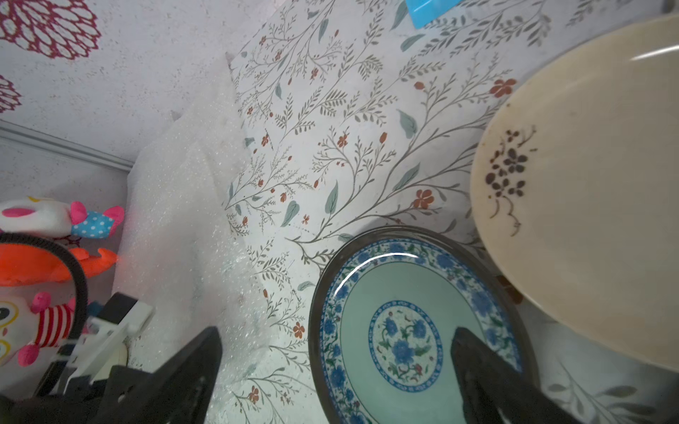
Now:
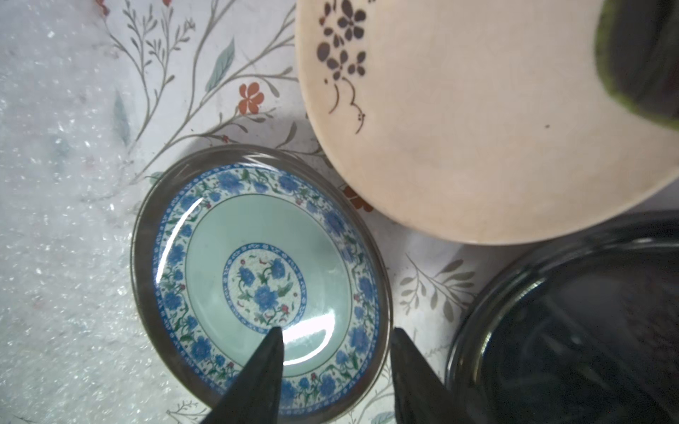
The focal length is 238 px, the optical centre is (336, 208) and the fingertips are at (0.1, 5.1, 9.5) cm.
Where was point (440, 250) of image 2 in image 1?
[602, 365]
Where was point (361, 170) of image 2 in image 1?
[514, 263]
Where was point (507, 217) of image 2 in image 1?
out of view
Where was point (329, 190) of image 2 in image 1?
[483, 273]
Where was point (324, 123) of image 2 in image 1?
[485, 224]
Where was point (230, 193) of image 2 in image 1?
[394, 258]
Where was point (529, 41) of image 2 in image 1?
out of view
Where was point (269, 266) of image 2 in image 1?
[412, 324]
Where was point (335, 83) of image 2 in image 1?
[497, 199]
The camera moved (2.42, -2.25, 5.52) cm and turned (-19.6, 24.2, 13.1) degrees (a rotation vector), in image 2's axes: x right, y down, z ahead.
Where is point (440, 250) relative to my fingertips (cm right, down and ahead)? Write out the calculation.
Match in image 1: (602, 365)
Lens distortion: small, but non-square pixels can throw off triangulation
Depth ≈ 11.9 cm
Right of the camera = (x − centre x) × depth / focal length = (440 − 336) × 11.9 / 238 = 5.2 cm
Down from the camera = (y − centre y) × depth / focal length = (250 − 208) × 11.9 / 238 = 2.1 cm
Offset = (right, down, depth) − fingertips = (5.2, 2.1, 11.9) − (0.1, 5.1, 9.5) = (5.1, -3.0, 2.4) cm
Between the fingers? no
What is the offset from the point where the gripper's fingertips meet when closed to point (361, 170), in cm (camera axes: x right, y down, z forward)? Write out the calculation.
Match in image 1: (514, 263)
Lens distortion: small
Without the rotation = (514, 263) rotated by (19.6, -24.2, -13.1) degrees = (387, 154)
Disparity in x = 387 − 361 = 26 px
Pixels from centre = 387 − 336 = 51 px
Depth = (focal length × move right − pixels from centre × move ahead) / disparity = (238 × 2.42 − 51 × 5.52) / 26 = (575.96 − 281.52) / 26 = 294.44 / 26 = 11.3 cm
Right of the camera = (x − centre x) × depth / focal length = (361 − 336) × 11.3 / 238 = 1.2 cm
Down from the camera = (y − centre y) × depth / focal length = (170 − 208) × 11.3 / 238 = -1.8 cm
Offset = (right, down, depth) − fingertips = (1.2, -1.8, 11.3) − (0.1, 5.1, 9.5) = (1.1, -6.9, 1.8) cm
Between the fingers? no
